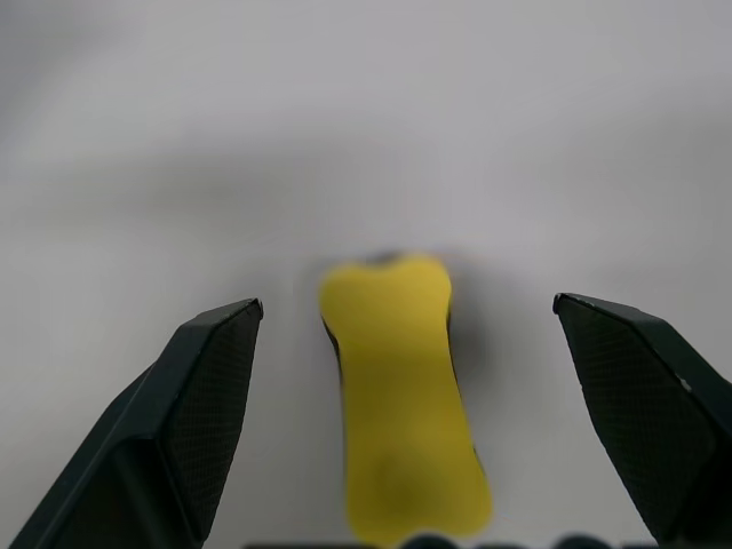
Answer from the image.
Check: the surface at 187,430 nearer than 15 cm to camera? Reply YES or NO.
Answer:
YES
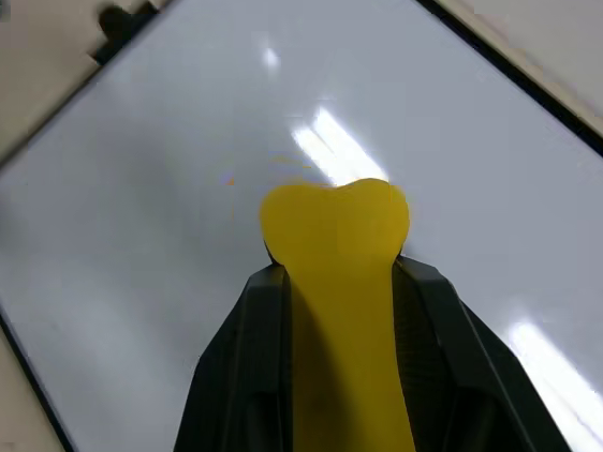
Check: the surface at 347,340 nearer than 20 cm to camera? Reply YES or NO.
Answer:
YES
